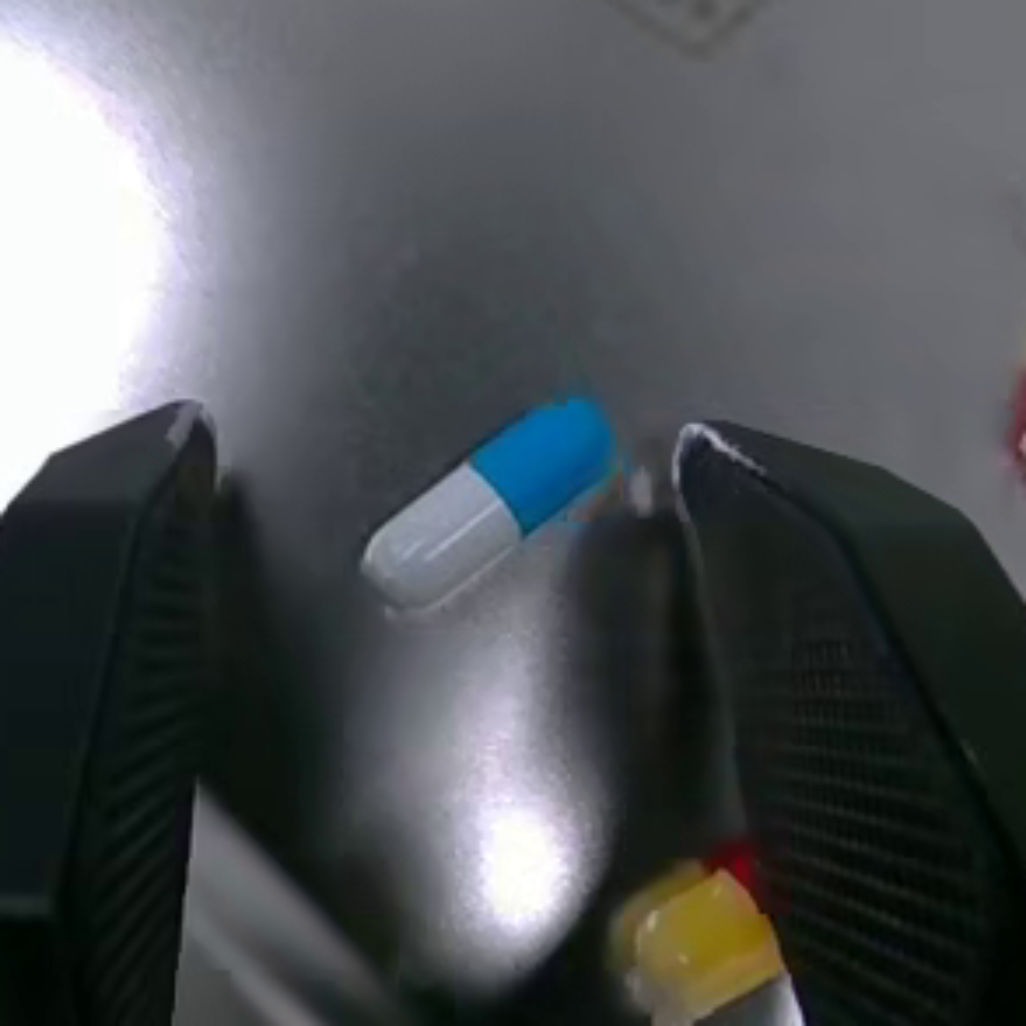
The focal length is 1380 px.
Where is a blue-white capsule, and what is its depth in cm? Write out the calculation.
Location: (548, 456)
Edge pixels: (378, 587), (604, 417)
Apparent span = √((604 - 378)² + (587 - 417)²) = 283 px
True span ≈ 2.2 cm
Depth = focal length × true span / apparent span = 1380 × 2.2 / 283 = 10.7 cm
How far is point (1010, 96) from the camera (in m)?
0.126
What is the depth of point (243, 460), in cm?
11.0
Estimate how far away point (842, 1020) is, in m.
0.078
